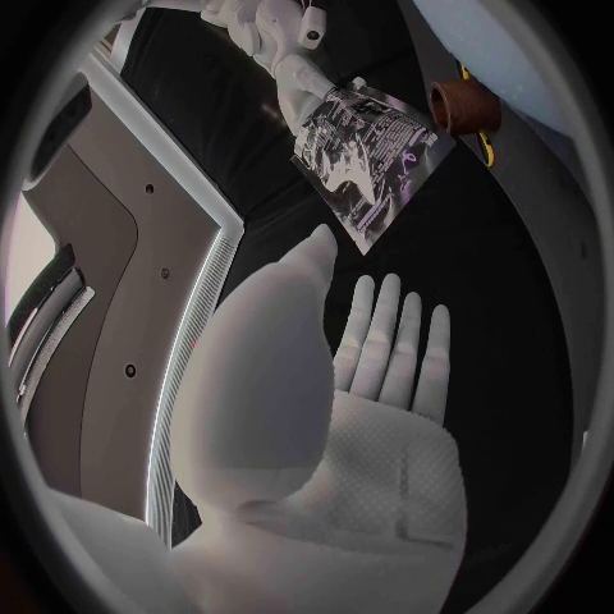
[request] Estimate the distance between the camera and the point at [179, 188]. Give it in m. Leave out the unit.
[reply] 1.054
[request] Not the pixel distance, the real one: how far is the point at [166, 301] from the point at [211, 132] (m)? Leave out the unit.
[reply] 1.079
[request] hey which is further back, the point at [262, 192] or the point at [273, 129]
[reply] point at [262, 192]
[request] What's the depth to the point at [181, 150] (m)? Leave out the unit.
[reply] 1.005
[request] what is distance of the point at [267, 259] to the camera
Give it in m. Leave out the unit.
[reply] 1.111
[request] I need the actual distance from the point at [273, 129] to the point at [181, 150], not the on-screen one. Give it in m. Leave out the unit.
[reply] 0.868
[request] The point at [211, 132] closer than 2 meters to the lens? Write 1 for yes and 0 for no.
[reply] 1
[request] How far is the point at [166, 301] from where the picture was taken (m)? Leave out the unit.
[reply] 1.017
